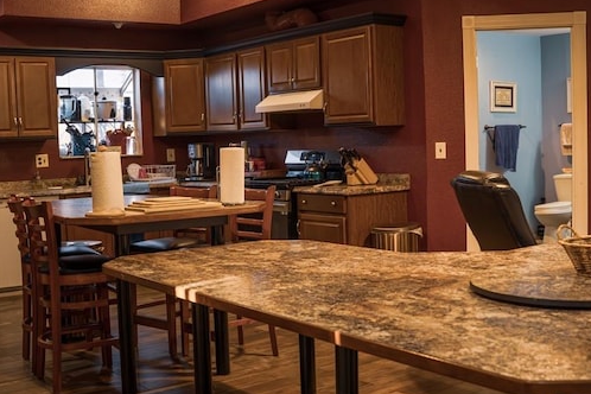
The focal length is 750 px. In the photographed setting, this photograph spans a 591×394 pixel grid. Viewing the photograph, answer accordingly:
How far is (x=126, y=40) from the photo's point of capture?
749cm

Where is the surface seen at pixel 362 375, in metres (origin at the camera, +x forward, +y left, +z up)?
(3.71, -0.33, -0.89)

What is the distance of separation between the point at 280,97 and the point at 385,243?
165 cm

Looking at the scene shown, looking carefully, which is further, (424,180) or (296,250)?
(424,180)

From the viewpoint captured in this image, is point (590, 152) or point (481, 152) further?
point (481, 152)

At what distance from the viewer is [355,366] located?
7.09 feet

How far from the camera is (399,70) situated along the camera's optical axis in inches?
218

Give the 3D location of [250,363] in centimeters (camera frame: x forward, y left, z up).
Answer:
(399, 24, -89)

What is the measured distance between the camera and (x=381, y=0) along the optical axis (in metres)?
5.73

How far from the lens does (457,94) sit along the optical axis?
17.8 feet

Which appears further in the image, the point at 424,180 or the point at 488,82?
the point at 488,82

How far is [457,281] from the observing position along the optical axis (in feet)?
7.30

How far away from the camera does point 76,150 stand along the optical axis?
7336mm

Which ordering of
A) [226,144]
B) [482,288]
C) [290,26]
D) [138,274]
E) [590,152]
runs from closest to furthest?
[482,288], [138,274], [590,152], [290,26], [226,144]

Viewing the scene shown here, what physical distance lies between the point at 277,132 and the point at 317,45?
1380 millimetres

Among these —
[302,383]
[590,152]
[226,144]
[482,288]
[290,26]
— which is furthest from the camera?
[226,144]

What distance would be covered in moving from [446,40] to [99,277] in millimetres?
3046

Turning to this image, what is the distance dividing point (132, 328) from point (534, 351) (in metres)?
2.23

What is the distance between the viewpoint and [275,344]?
4.12 meters

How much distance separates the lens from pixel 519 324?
171 centimetres

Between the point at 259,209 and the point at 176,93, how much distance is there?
3.78 meters

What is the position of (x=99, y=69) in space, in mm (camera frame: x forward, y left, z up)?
(7518, 1958, 1271)

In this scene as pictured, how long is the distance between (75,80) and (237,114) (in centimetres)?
171
